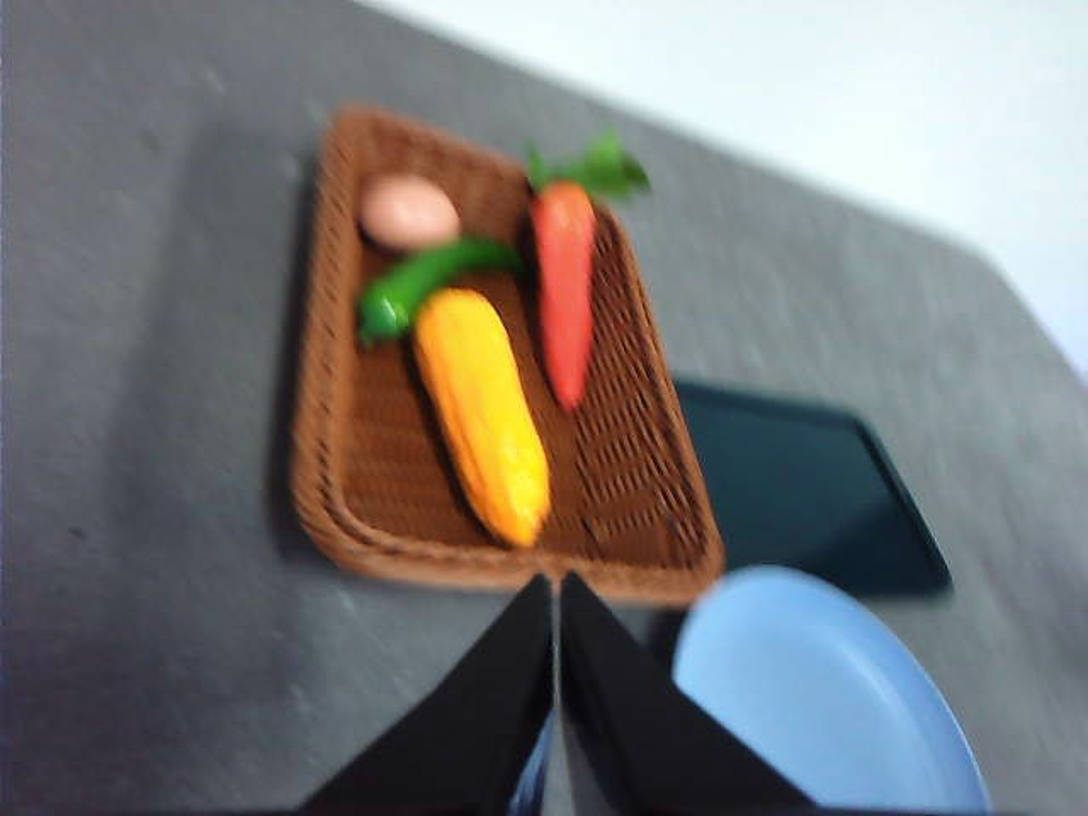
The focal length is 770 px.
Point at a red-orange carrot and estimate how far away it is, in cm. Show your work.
Location: (565, 288)
Endpoints: (563, 182), (563, 407)
Apparent span = 407 - 182 = 225 px
Real span ≈ 13.8 cm
Depth = focal length × real span / apparent span = 770 × 13.8 / 225 = 47.2 cm
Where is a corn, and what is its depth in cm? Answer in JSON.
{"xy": [480, 412], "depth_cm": 35.2}
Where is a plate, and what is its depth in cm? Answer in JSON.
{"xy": [833, 697], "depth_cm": 42.7}
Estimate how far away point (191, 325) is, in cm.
36.6
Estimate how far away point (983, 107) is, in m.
0.879
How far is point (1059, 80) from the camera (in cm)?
86.4
